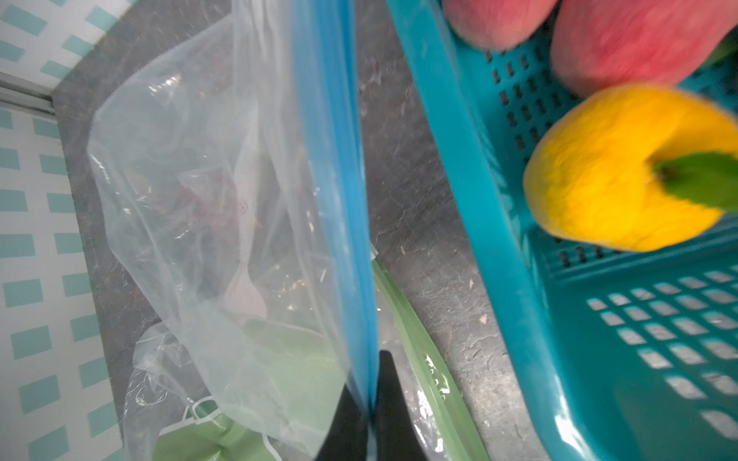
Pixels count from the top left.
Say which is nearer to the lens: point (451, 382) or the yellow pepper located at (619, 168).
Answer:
yellow pepper located at (619, 168)
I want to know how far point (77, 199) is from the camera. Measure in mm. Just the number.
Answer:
340
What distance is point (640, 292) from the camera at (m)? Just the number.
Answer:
0.137
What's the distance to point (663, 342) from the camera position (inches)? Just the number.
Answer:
4.3
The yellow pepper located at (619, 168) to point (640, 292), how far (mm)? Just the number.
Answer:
77
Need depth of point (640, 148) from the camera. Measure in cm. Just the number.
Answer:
10.3
